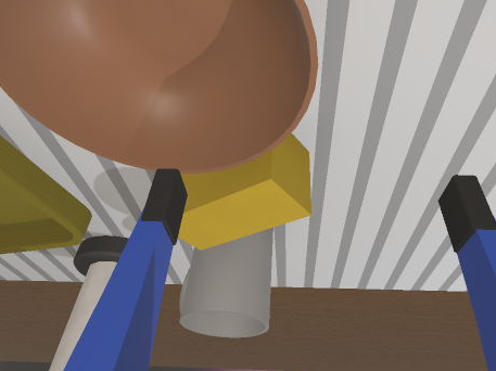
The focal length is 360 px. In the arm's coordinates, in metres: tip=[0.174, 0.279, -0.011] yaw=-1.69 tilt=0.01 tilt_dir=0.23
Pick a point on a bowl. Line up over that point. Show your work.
Bowl: pixel (136, 22)
Spot straight below the gripper: (309, 92)
Gap right in the image ~ -0.089 m
Gap up in the image ~ 0.009 m
Image right, in the arm's axes = (cos(yaw), sin(yaw)) = (cos(-1.69), sin(-1.69)) = (-0.119, -0.993)
Image up, in the arm's axes = (-sin(yaw), cos(yaw)) = (0.993, -0.119)
Move = gap right * image right + gap up * image up = -0.089 * (-0.119, -0.993) + 0.009 * (0.993, -0.119) = (0.020, 0.087) m
New position = tip + move = (0.174, 0.279) + (0.020, 0.087) = (0.194, 0.366) m
Length of the move = sqrt(0.020**2 + 0.087**2) = 0.089 m
Lined up already (within 0.02 m)? 0.089 >= 0.02, so no
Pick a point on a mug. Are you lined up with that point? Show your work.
Mug: pixel (229, 288)
Spot straight below the gripper: (309, 92)
Gap right in the image ~ -0.050 m
Gap up in the image ~ -0.164 m
Image right, in the arm's axes = (cos(yaw), sin(yaw)) = (cos(-1.69), sin(-1.69)) = (-0.119, -0.993)
Image up, in the arm's axes = (-sin(yaw), cos(yaw)) = (0.993, -0.119)
Move = gap right * image right + gap up * image up = -0.050 * (-0.119, -0.993) + (-0.164) * (0.993, -0.119) = (-0.157, 0.069) m
New position = tip + move = (0.174, 0.279) + (-0.157, 0.069) = (0.017, 0.348) m
Length of the move = sqrt((-0.157)**2 + 0.069**2) = 0.171 m
Lined up (within 0.02 m)? 0.171 >= 0.02, so no
